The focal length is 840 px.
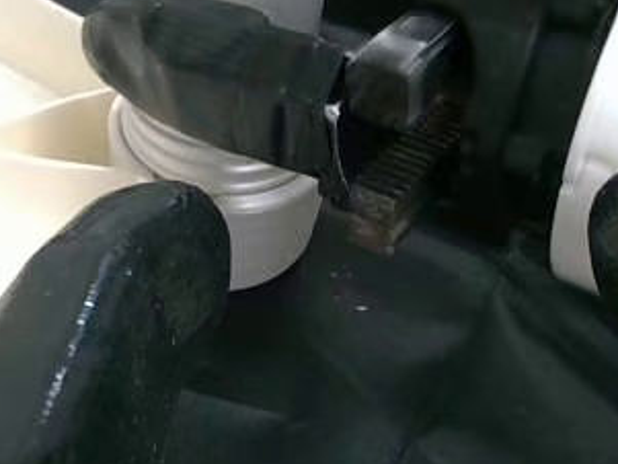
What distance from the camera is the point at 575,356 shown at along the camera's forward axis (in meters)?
0.200

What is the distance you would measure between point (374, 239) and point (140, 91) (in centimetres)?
5.1

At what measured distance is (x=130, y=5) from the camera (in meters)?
0.148

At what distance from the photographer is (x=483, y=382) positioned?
0.190 meters

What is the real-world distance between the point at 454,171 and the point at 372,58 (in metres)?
0.028

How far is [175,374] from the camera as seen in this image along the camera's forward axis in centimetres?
8.6

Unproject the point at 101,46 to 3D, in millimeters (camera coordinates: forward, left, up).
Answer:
(153, 38, 34)

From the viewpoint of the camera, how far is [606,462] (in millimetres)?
183

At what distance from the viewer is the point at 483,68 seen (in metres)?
0.129

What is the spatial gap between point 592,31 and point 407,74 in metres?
0.029

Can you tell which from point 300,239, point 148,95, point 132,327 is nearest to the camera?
point 132,327

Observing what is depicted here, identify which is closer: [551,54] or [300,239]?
[551,54]

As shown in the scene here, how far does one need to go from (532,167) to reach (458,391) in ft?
0.238

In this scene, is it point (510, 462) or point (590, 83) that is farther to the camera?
point (510, 462)

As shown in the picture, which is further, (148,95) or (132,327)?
(148,95)

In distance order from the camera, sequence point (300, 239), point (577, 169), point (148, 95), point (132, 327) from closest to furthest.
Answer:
1. point (132, 327)
2. point (577, 169)
3. point (148, 95)
4. point (300, 239)

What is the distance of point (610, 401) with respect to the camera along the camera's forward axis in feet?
0.634

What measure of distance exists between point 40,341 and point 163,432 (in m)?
0.021

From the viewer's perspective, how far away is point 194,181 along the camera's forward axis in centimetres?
17.0

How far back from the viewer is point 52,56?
21.0 cm

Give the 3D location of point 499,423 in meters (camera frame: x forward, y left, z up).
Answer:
(0.184, -0.041, -0.041)

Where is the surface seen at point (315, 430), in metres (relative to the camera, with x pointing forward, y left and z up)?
(0.175, -0.002, -0.040)
